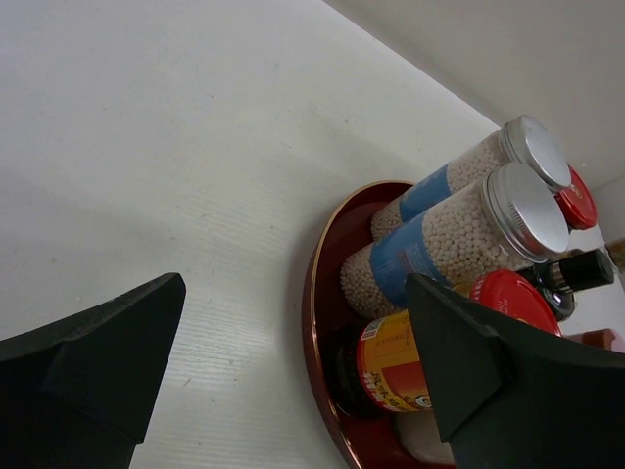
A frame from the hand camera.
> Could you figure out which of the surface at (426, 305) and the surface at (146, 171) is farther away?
Given the surface at (426, 305) and the surface at (146, 171), the farther one from the lens is the surface at (146, 171).
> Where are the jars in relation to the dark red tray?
The jars are standing in the dark red tray.
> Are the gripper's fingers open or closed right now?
Open
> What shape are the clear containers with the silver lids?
Cylindrical
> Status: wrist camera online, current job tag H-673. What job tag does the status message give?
The current job tag is H-673.
